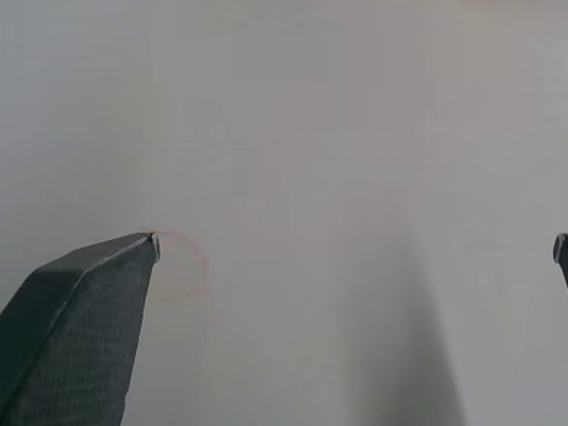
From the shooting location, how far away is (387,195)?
0.538ft

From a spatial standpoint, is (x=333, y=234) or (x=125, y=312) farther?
(x=333, y=234)

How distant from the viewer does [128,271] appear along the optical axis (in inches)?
3.49

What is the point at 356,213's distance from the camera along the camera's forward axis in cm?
15.7

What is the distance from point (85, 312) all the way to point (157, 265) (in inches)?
2.36

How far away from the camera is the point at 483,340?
138mm

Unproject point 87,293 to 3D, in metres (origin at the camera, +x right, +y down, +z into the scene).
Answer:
(-0.025, 0.010, 0.074)

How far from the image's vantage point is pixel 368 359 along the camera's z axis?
0.426ft

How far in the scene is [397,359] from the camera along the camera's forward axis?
0.131 metres

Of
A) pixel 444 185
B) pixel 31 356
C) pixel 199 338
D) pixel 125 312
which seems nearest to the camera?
pixel 31 356

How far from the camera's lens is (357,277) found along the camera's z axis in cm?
14.4

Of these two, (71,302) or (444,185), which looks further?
(444,185)

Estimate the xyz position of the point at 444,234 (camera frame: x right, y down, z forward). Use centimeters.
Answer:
(4.5, 0.6, 15.9)

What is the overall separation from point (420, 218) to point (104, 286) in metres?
0.103

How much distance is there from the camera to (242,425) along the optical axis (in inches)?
4.53

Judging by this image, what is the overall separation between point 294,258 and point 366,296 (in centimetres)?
2.0

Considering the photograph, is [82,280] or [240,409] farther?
[240,409]

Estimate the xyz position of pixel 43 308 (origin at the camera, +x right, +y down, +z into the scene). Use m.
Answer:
(-0.028, 0.011, 0.069)

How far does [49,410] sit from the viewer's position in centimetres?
6.4

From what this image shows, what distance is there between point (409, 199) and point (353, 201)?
0.018 m

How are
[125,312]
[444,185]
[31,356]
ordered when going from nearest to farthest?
[31,356] < [125,312] < [444,185]

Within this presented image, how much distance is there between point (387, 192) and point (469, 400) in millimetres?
62
